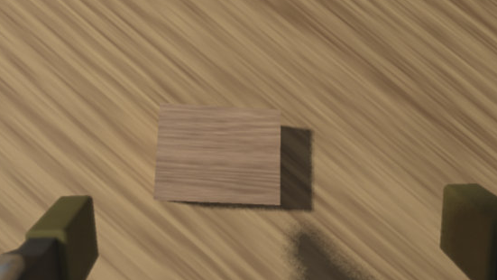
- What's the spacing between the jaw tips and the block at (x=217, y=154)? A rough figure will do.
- 11 cm.
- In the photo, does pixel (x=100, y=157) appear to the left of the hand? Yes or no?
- Yes.
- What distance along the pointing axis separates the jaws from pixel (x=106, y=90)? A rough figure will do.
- 16 cm.
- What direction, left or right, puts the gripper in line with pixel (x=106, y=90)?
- Left.
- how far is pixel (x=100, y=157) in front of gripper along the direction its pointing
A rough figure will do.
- 14 cm.
